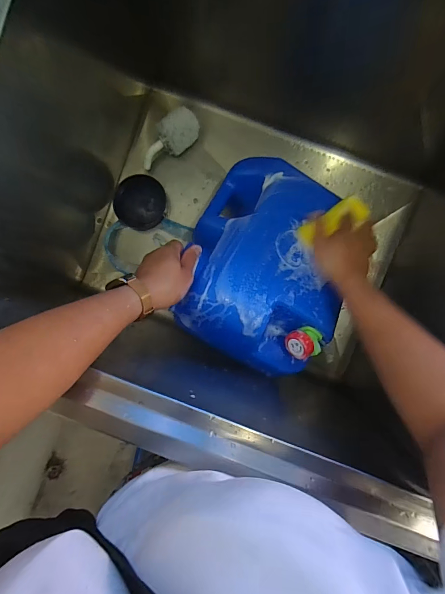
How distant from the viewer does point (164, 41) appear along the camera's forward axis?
68.6cm

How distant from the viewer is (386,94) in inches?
30.65

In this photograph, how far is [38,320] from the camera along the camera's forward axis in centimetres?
29.4

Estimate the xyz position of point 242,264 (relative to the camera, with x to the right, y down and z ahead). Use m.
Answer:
(0.027, -0.044, 0.450)

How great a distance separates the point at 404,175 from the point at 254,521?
90.1cm

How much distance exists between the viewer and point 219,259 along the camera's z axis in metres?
0.45

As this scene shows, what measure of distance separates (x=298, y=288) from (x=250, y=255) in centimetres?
8.3

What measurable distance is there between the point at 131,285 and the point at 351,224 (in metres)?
0.35

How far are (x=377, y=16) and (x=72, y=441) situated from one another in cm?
142.8

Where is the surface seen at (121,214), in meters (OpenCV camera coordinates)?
(-0.207, -0.169, 0.680)

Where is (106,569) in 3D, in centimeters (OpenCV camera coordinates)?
(-6.8, 16.0, 19.5)

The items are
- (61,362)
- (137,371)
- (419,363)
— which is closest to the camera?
(61,362)

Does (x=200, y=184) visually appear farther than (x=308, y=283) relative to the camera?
Yes

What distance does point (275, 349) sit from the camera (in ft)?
1.64

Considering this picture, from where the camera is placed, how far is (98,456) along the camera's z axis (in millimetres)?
1166

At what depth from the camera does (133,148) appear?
71.3 centimetres

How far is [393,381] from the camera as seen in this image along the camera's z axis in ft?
1.15

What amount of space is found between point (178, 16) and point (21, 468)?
3.834 ft

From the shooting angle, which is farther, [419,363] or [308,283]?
[308,283]

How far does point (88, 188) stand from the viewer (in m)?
0.69

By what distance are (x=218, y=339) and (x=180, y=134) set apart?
1.349ft

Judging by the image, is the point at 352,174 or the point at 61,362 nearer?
the point at 61,362

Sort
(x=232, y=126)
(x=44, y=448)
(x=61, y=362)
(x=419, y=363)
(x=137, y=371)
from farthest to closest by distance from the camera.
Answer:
(x=44, y=448) > (x=137, y=371) > (x=232, y=126) > (x=419, y=363) > (x=61, y=362)
